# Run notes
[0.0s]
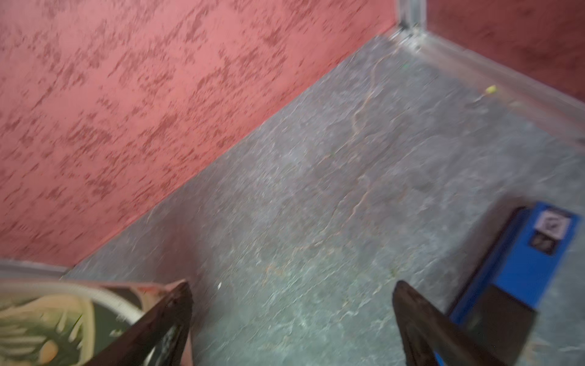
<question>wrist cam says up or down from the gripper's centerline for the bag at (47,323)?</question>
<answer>Down.</answer>
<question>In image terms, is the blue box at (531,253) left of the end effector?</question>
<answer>no</answer>
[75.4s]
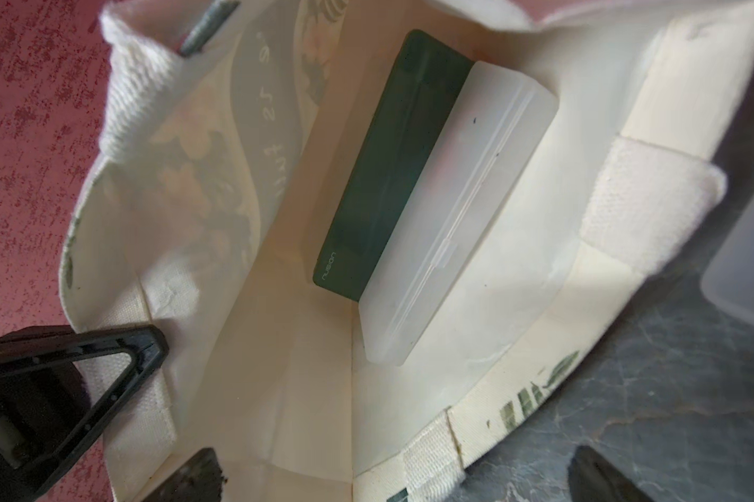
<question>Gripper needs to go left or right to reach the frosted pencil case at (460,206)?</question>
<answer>Right, that's it.</answer>
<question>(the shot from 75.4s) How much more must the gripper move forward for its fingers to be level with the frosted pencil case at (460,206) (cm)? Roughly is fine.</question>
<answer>Looks like 15 cm.</answer>
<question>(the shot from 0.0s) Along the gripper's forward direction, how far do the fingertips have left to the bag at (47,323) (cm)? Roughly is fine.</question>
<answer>5 cm.</answer>
